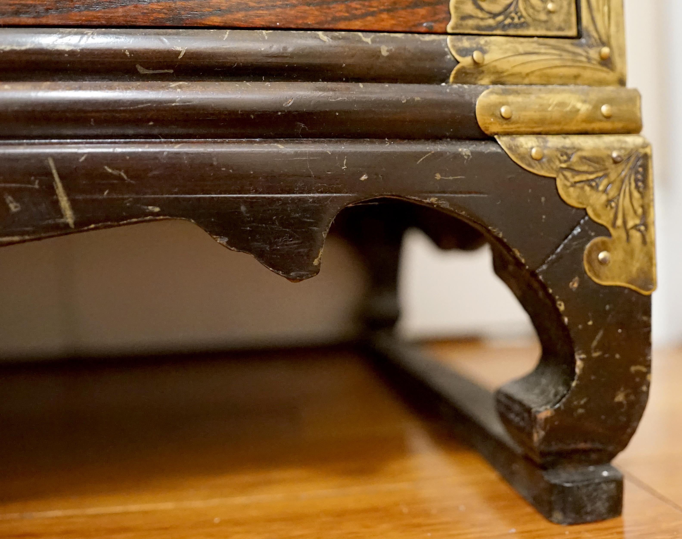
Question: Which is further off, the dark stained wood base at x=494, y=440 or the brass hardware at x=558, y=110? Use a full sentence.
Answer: Of the dark stained wood base at x=494, y=440 and the brass hardware at x=558, y=110, the camera is farther from the dark stained wood base.

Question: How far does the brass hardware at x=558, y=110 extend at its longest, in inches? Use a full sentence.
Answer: The real-world length of the brass hardware at x=558, y=110 comes to approximately 2.5 inches.

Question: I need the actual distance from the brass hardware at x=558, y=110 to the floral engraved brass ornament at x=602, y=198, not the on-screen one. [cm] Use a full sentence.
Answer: The distance separating the brass hardware at x=558, y=110 and the floral engraved brass ornament at x=602, y=198 is roughly 3.9 centimeters.

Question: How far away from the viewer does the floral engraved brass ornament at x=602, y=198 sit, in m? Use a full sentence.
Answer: The z-distance from the camera to the floral engraved brass ornament at x=602, y=198 is 0.319 meters.

